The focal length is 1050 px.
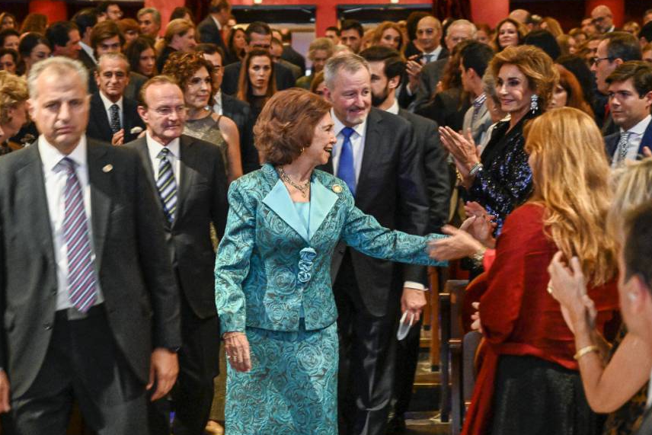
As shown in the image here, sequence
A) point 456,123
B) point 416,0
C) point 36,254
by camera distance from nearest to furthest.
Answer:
point 36,254 → point 456,123 → point 416,0

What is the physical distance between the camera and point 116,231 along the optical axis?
3442mm

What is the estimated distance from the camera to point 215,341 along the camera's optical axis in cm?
504

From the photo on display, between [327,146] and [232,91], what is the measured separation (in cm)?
438

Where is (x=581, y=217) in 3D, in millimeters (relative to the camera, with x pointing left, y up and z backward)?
(-764, 0, -3122)

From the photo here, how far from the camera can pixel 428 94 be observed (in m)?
8.05

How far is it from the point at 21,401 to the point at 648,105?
3.52 meters

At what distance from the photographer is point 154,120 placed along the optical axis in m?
4.91

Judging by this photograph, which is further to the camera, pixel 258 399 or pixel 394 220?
pixel 394 220

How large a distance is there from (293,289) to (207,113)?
7.26ft

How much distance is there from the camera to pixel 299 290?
384 centimetres

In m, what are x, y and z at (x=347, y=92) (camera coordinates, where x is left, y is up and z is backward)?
(-0.10, 0.57, -4.77)

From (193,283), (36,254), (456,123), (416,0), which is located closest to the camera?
(36,254)

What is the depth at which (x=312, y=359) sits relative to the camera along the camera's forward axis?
3851 millimetres

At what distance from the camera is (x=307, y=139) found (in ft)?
12.7

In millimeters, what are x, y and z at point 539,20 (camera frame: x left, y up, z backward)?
(-2310, 2132, -11318)

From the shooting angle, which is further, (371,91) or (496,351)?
(371,91)

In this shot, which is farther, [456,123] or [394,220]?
[456,123]

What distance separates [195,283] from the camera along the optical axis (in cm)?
488

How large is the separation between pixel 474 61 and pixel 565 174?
3513 millimetres

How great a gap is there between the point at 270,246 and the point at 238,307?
263 millimetres

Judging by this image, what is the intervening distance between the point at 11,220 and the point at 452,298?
2081 millimetres

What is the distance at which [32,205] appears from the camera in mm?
3367
